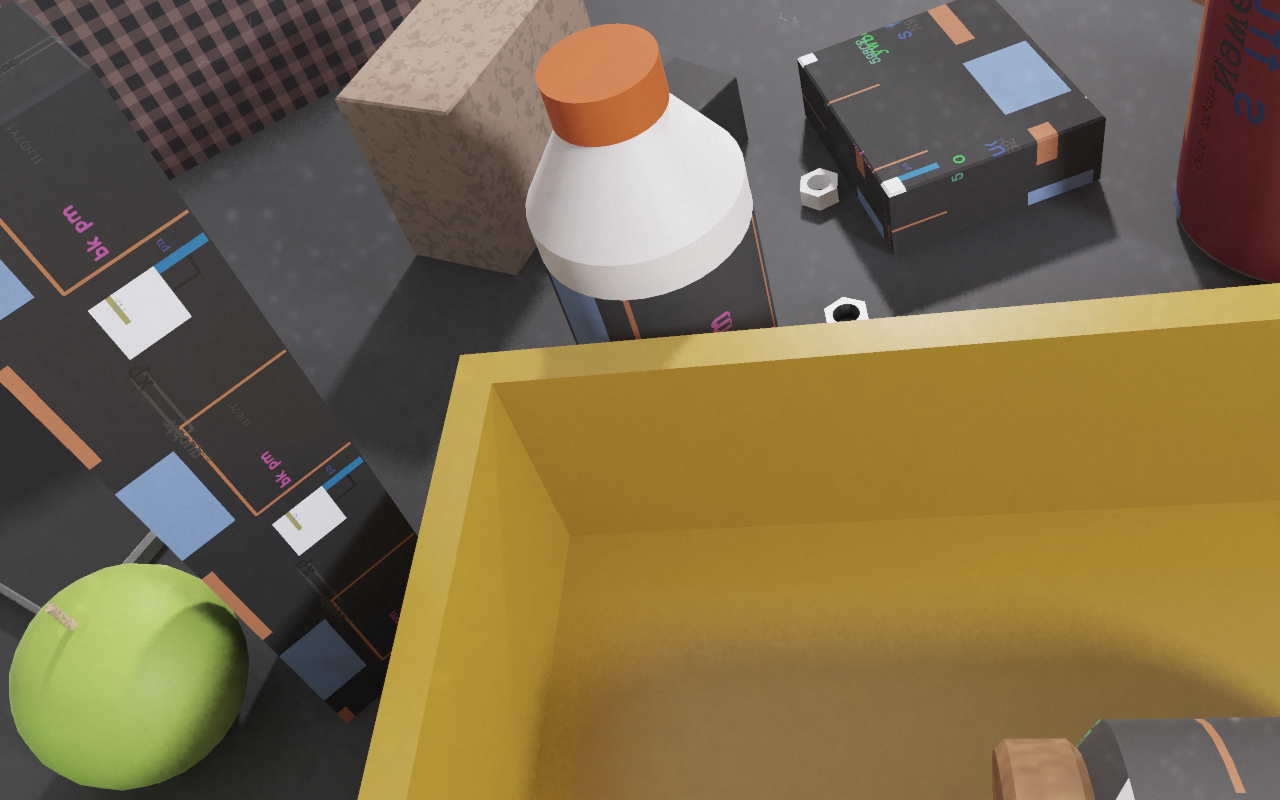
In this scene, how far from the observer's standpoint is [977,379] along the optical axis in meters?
0.276

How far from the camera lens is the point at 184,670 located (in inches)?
11.87

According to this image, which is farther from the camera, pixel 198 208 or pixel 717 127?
pixel 198 208

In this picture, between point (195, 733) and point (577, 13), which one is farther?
point (577, 13)

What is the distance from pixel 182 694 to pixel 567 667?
9.9cm

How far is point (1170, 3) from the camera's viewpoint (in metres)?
0.438

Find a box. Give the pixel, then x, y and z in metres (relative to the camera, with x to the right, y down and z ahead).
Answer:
[460, 123], at (-0.057, -0.088, 0.378)

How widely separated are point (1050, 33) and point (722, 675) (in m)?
0.282

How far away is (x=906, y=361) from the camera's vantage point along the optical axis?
273 mm

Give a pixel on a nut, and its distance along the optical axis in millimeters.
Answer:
(816, 183), 417 millimeters

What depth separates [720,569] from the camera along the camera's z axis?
12.94 inches

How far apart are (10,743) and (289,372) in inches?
7.20

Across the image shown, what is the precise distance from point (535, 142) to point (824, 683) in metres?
0.218

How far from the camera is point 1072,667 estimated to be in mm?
289

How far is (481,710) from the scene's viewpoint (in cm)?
27.0

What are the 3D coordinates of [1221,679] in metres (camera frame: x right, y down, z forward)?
(0.138, 0.066, 0.279)

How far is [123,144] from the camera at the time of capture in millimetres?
205

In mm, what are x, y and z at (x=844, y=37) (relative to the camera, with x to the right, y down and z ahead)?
(82, -144, 470)

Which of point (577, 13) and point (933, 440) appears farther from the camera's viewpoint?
point (577, 13)
